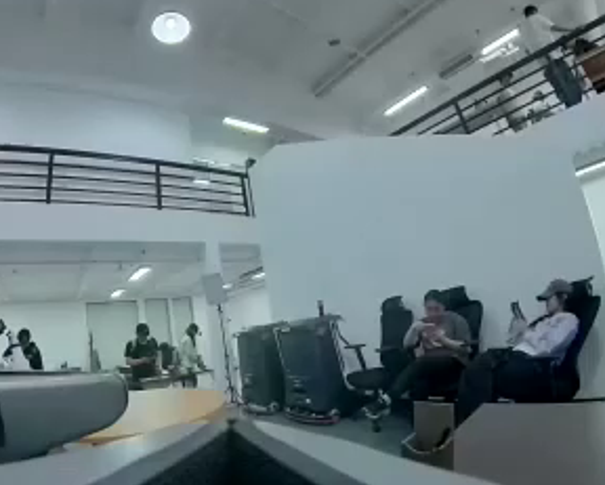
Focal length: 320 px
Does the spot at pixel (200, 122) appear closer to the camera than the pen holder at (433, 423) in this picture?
No
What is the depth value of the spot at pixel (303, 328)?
337.7 centimeters or so.
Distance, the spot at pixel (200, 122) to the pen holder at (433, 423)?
Best guess: 671.8 centimeters.
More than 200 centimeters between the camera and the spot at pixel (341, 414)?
Yes
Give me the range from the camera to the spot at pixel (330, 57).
Roughly 668.9 centimeters.
